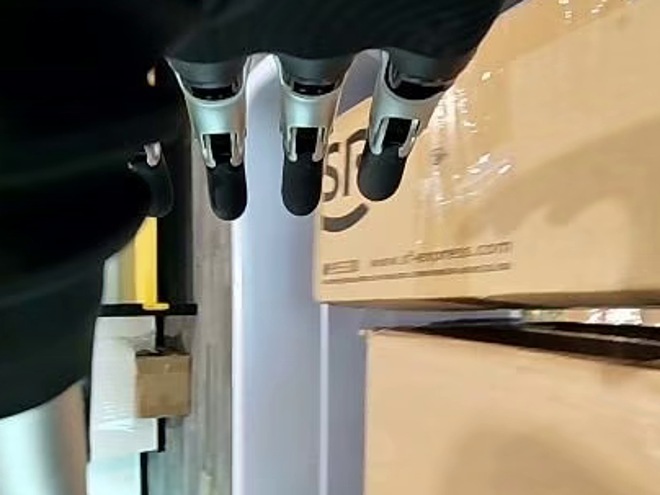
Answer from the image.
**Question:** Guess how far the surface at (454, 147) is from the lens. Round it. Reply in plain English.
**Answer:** About 29 centimeters from the camera.

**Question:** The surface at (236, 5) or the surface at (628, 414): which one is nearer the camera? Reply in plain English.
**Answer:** I'd say the surface at (236, 5).

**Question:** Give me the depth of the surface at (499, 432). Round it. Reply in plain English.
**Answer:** Close to 30 centimeters.

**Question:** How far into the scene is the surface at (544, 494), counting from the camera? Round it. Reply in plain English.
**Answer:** Depth: 27 centimeters.

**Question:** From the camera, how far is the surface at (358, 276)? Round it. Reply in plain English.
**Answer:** About 36 centimeters.

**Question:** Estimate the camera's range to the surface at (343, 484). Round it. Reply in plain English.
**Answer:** Roughly 43 centimeters from the viewpoint.

